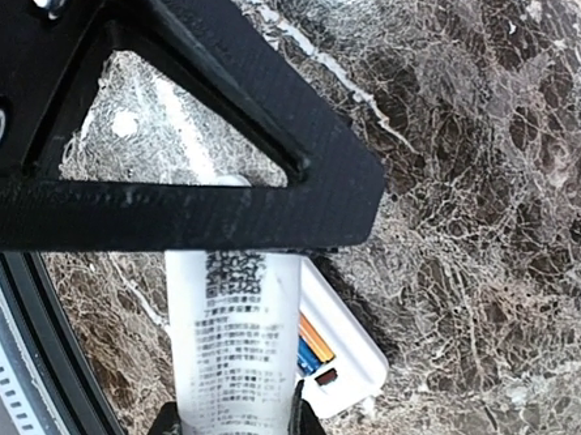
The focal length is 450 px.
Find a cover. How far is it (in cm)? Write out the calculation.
Pixel: (234, 363)
Edge pixels: (172, 361), (297, 361)
Size in the image = 297 - 172 = 125 px
Actual size: about 2.4 cm
Depth = focal length * actual size / size in the image = 450 * 2.4 / 125 = 8.6 cm
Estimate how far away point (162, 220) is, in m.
0.062
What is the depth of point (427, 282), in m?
0.198
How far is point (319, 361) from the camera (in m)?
0.202
